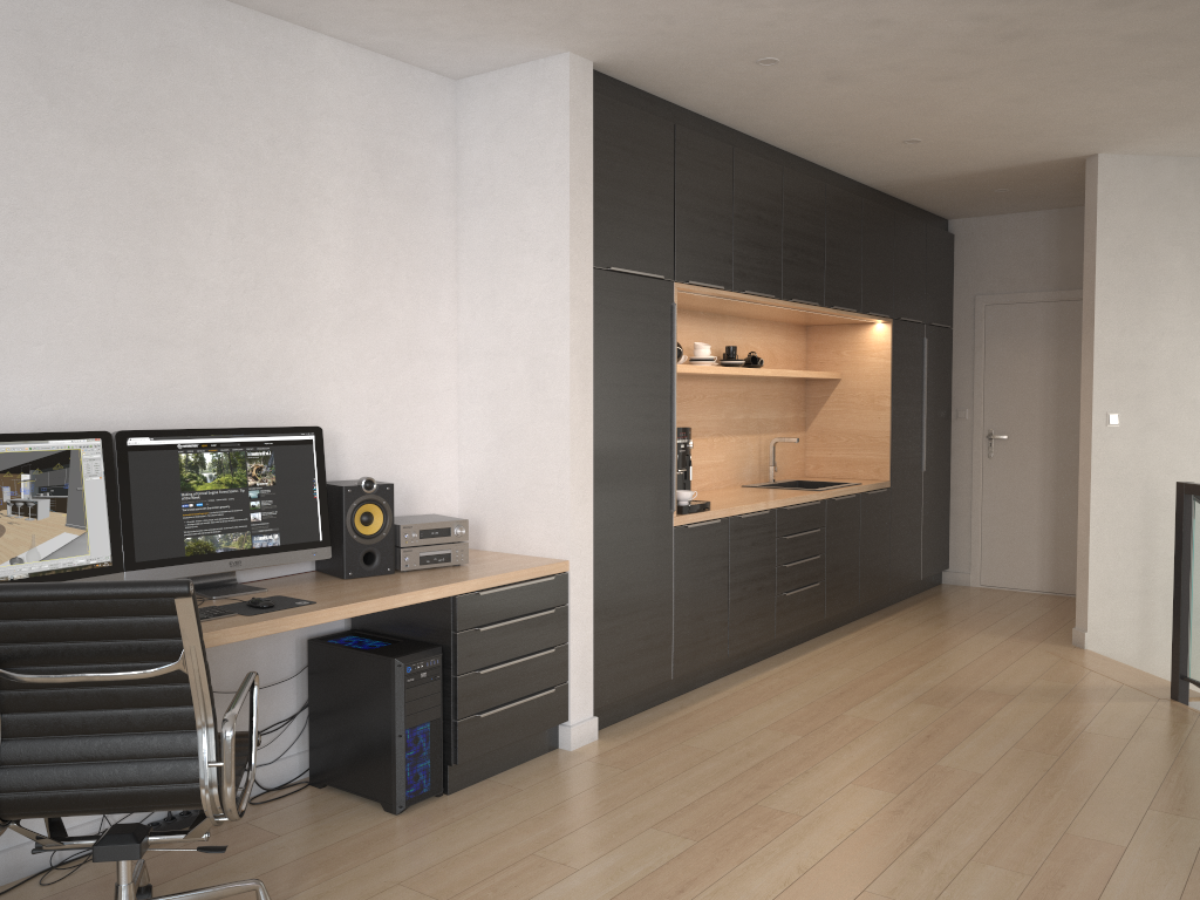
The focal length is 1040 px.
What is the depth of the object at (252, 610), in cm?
316.4
